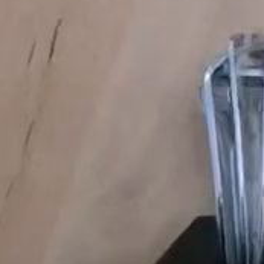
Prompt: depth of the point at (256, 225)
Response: From where the picture was taken, the point at (256, 225) is about 9.3 cm away.

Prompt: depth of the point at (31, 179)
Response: Measured from the camera, the point at (31, 179) is 10.3 cm away.

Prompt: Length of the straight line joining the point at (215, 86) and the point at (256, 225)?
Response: Taking depth into account, the point at (215, 86) and the point at (256, 225) are 3.1 cm apart.

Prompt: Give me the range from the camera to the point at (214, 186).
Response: The point at (214, 186) appears at a camera distance of 10.0 cm.

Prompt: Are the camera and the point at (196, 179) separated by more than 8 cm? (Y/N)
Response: Y

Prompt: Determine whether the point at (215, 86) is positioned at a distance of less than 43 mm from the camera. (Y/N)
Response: N

